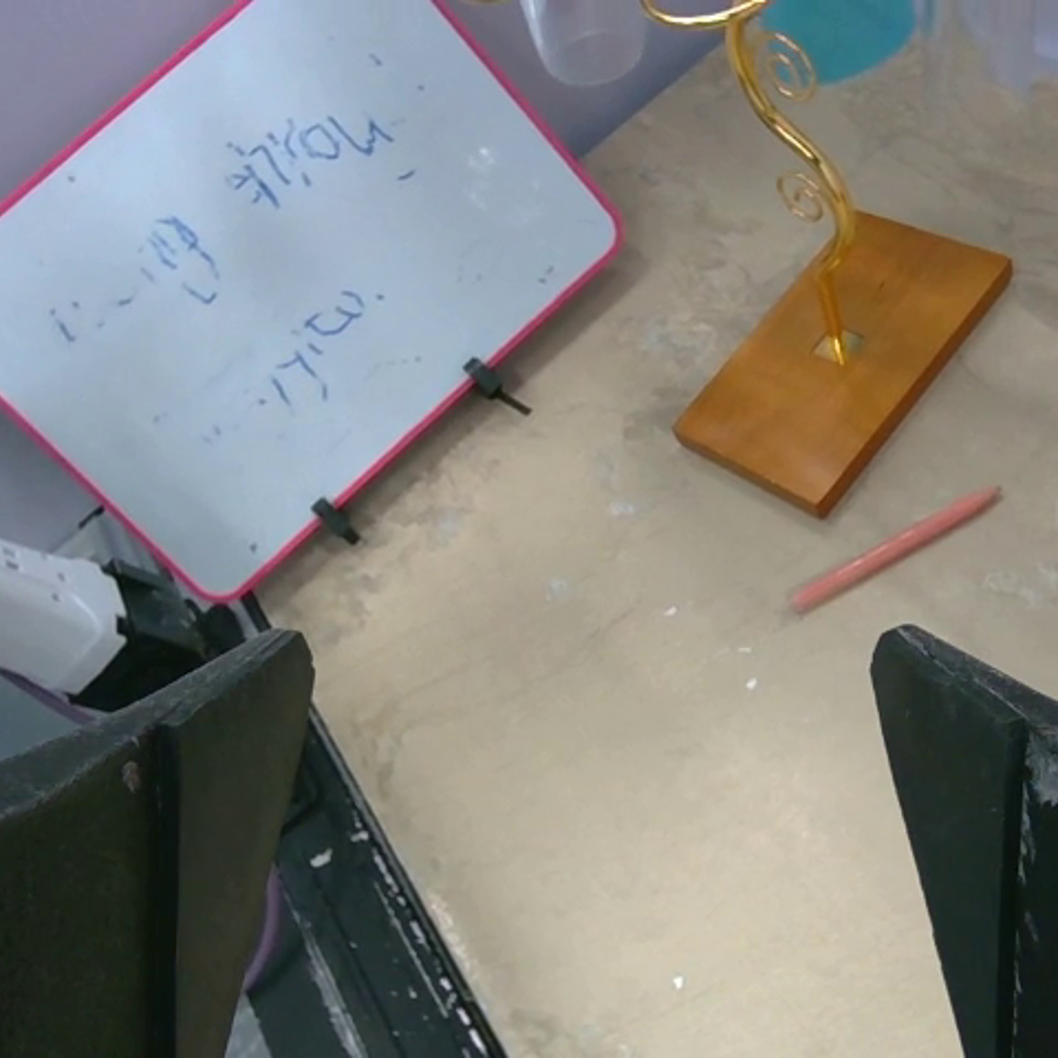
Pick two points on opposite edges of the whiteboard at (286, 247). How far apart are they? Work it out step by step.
True size: about 41.0 cm
Opposite edges: (58, 457), (485, 65)
Apparent size = sqrt((485 - 58)^2 + (457 - 65)^2) = 580 px
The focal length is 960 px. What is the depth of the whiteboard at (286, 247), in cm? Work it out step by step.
Depth = focal length * true size / apparent size = 960 * 41.0 / 580 = 67.9 cm
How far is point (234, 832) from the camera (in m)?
0.118
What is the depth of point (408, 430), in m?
0.707
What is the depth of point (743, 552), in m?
0.598
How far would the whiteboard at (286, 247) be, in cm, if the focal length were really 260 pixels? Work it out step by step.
Depth = focal length * true size / apparent size = 260 * 41.0 / 580 = 18.4 cm
